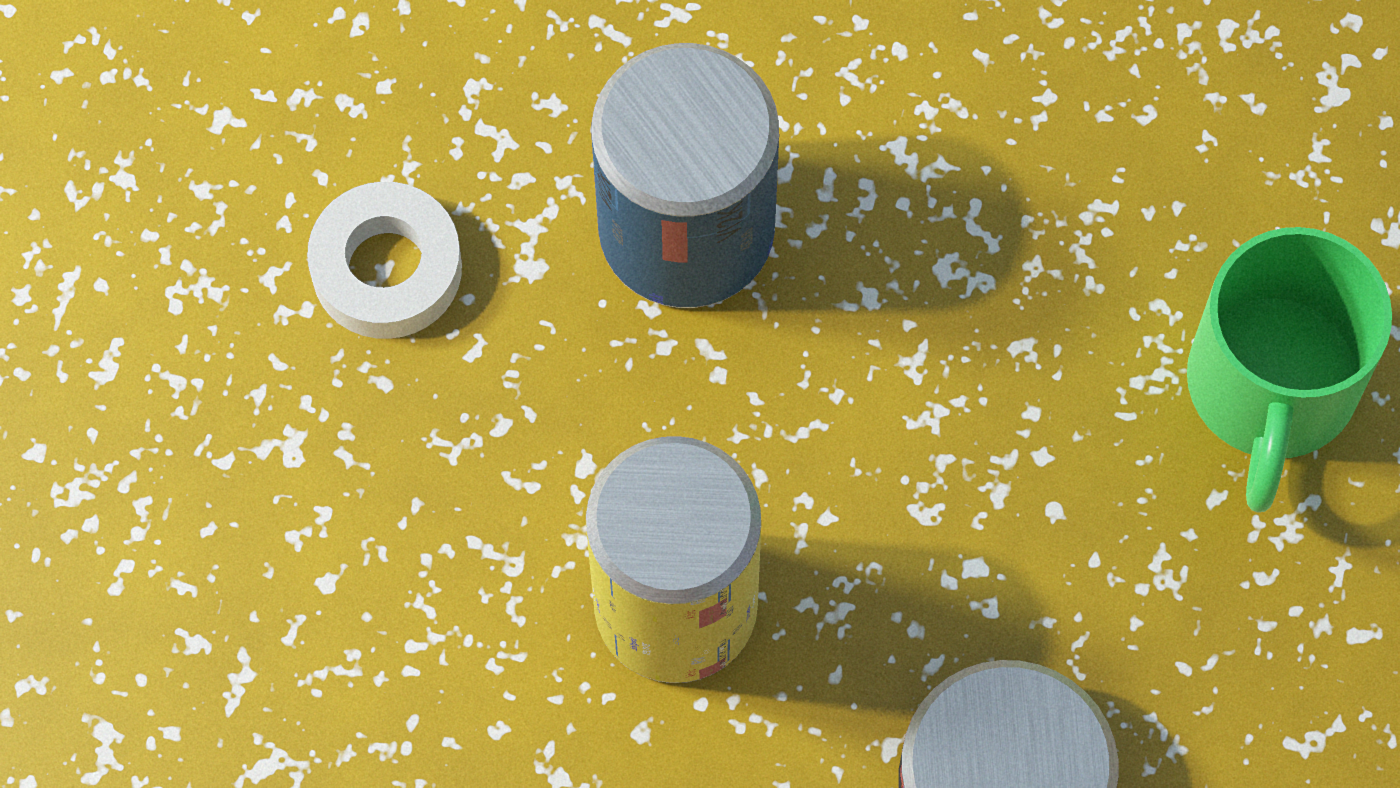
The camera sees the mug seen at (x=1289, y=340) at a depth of 1.6 meters.
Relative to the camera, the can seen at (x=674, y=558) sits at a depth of 1.4 meters.
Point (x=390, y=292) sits 1.6 meters from the camera.
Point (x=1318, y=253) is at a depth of 1.5 meters.
